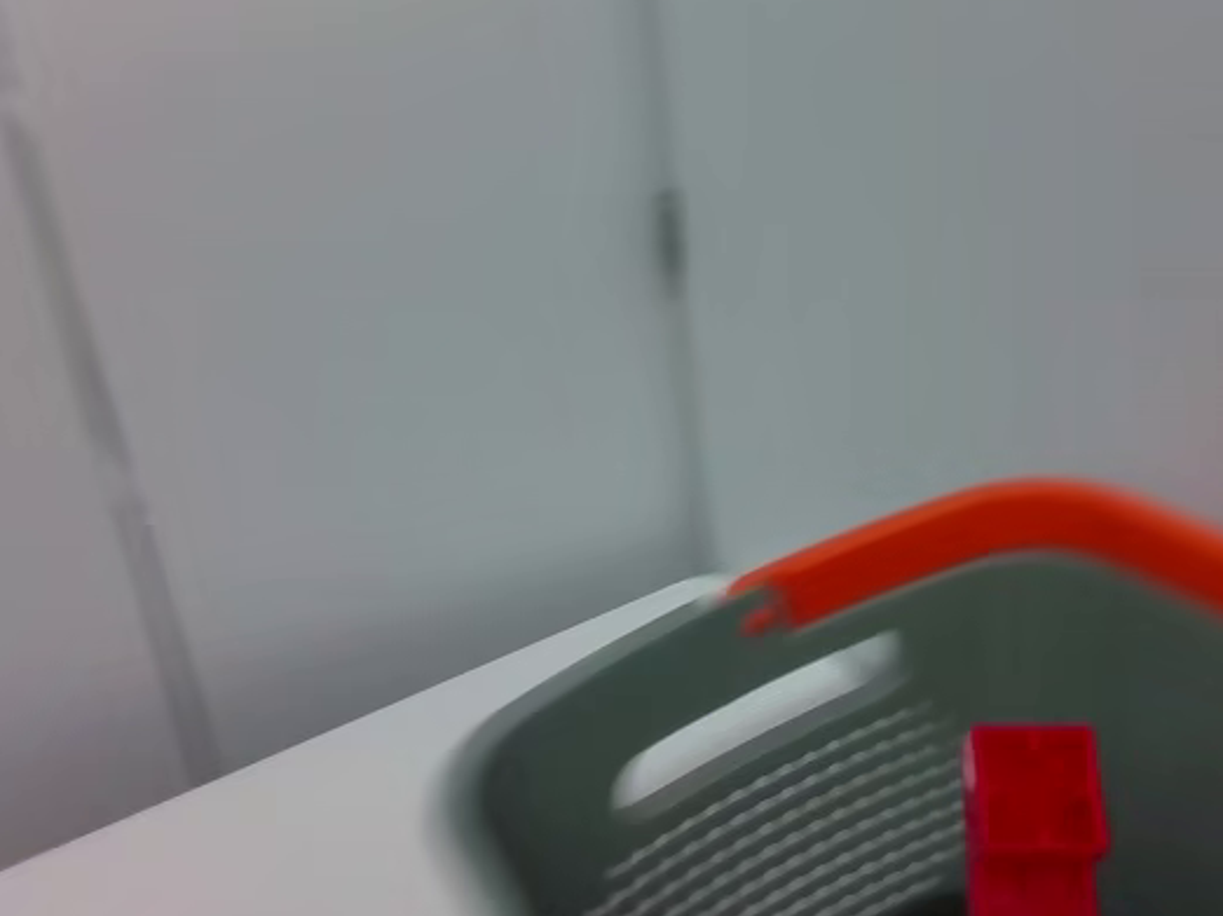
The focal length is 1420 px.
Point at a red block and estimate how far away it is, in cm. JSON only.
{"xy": [1032, 830], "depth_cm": 31.7}
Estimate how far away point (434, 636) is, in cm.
80.1
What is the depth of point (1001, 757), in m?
0.340
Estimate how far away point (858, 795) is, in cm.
50.6
